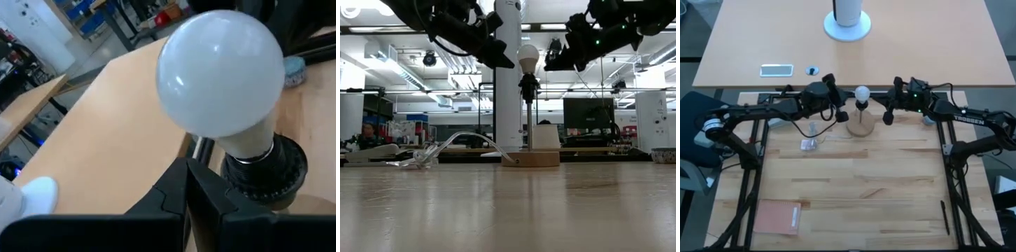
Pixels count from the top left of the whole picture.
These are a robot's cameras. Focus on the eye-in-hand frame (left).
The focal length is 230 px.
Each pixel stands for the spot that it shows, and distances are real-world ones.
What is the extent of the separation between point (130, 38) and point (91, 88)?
2117 mm

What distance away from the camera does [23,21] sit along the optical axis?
4202 mm

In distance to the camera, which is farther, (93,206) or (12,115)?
(12,115)

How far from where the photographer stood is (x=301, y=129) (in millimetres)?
383

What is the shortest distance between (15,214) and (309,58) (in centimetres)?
78.8

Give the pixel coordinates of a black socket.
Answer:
(264,168)

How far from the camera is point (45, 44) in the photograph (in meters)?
4.526

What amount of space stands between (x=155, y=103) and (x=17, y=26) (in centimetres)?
470.7

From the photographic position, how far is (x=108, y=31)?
5.396 meters

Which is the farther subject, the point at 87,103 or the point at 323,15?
the point at 87,103

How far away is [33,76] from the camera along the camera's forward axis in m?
2.294

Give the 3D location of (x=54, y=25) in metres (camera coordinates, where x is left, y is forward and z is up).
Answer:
(2.522, 4.973, 2.226)

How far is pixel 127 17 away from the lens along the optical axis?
306.9cm

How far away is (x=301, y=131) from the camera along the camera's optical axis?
0.381 meters

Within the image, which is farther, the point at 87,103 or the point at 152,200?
the point at 87,103

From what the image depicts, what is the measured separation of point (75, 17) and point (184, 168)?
6252 millimetres

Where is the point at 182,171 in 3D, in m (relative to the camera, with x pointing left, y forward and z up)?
(-0.005, 0.087, -0.017)

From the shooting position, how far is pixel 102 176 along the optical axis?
580mm
